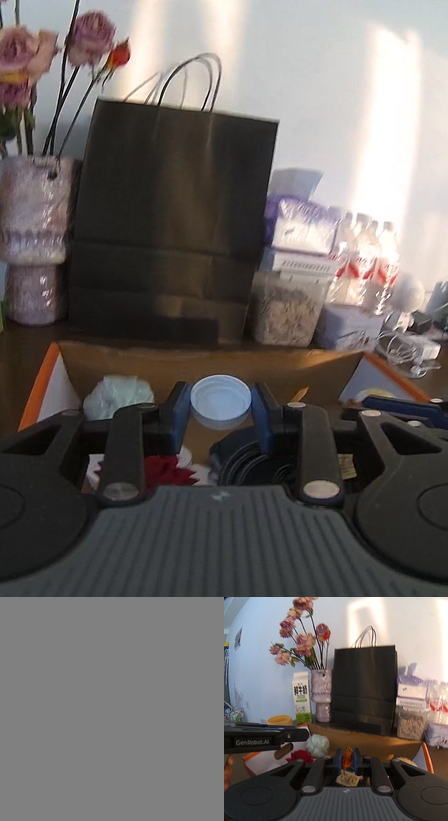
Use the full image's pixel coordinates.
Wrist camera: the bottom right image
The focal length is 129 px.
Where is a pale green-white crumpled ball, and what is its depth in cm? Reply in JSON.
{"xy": [317, 744], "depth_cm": 31.4}
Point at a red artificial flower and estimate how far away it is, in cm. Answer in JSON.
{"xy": [301, 756], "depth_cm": 24.5}
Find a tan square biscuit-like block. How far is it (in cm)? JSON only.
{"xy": [347, 780], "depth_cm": 17.6}
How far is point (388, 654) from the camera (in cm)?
37.6
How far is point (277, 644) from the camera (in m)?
0.504
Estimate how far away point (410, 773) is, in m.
0.073
